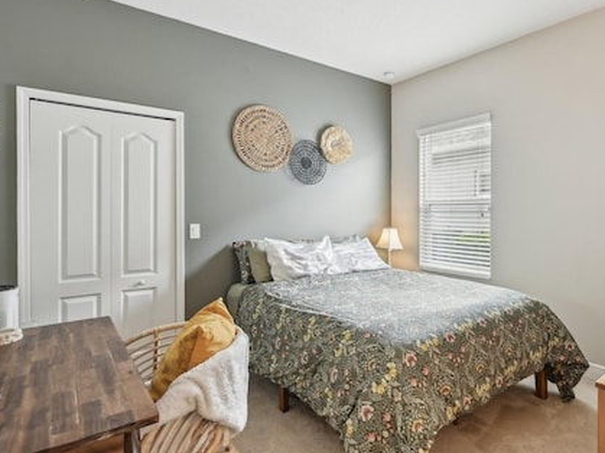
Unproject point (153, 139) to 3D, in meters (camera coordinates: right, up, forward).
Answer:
(-1.08, 0.66, 3.03)

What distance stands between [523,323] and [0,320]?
9.07 feet

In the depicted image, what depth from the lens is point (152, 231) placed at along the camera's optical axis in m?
3.05

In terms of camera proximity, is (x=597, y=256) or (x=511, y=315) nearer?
(x=511, y=315)

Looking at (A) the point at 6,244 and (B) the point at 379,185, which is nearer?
(A) the point at 6,244

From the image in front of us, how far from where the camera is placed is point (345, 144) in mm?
3884

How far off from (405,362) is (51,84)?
2.79 m

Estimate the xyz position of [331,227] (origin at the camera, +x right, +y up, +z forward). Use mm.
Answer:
(326, -4, 3862)

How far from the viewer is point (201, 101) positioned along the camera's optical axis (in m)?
3.20

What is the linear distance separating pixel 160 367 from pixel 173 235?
1.72 m

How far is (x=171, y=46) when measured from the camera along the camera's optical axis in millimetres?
3071

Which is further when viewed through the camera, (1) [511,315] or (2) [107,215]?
(2) [107,215]

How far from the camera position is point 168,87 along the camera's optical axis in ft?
10.1

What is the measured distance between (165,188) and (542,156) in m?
2.99

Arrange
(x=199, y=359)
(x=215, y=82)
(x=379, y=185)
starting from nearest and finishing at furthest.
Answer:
(x=199, y=359), (x=215, y=82), (x=379, y=185)

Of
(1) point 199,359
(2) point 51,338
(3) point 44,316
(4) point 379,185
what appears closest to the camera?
(1) point 199,359

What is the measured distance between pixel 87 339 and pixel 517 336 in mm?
2146

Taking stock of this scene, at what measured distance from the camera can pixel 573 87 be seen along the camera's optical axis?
2.56m

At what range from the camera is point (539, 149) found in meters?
2.80

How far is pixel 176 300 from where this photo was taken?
3128 millimetres

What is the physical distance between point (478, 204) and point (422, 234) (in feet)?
2.42

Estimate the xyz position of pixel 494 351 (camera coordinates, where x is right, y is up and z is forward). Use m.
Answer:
(1.04, -0.67, 1.92)

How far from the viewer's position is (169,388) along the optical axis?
136cm
